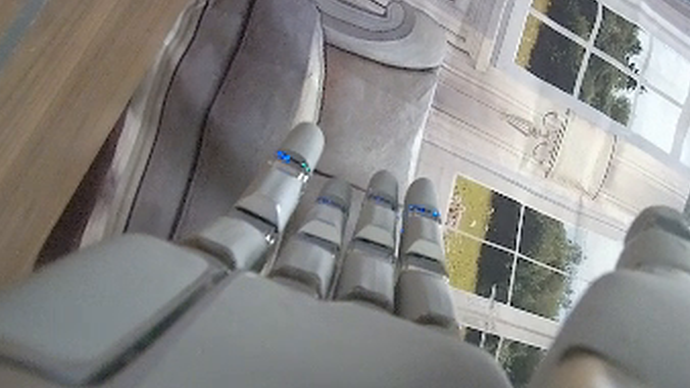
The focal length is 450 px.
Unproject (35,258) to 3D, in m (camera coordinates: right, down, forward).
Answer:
(-0.316, 0.064, 0.568)

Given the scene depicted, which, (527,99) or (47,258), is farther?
(527,99)

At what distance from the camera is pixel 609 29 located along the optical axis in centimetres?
70.9

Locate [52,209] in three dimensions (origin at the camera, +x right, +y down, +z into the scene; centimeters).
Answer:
(-28.4, 1.5, 53.6)

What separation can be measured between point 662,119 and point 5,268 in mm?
931

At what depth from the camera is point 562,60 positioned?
69.7 centimetres

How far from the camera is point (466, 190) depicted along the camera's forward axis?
0.657m

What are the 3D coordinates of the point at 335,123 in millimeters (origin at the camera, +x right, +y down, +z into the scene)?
(-6, -85, 610)

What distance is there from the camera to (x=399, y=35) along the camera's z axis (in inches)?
25.61

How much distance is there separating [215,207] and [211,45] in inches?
7.21

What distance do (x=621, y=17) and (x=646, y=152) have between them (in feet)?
0.742

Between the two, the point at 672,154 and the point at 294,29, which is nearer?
the point at 294,29

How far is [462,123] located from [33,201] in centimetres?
49.9

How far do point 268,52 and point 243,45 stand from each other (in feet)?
0.096

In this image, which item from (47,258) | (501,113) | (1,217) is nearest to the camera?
(1,217)

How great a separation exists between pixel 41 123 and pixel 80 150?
110mm

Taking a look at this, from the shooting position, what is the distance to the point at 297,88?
60.0 centimetres

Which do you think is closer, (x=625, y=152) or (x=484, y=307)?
(x=484, y=307)

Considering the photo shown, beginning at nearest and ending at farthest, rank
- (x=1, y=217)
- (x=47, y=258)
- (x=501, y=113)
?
(x=1, y=217) → (x=47, y=258) → (x=501, y=113)

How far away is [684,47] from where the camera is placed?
0.734 m

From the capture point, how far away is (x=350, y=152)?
0.609 meters

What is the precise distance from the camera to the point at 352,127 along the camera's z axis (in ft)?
2.020

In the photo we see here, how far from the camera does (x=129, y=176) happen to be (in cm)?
59.7
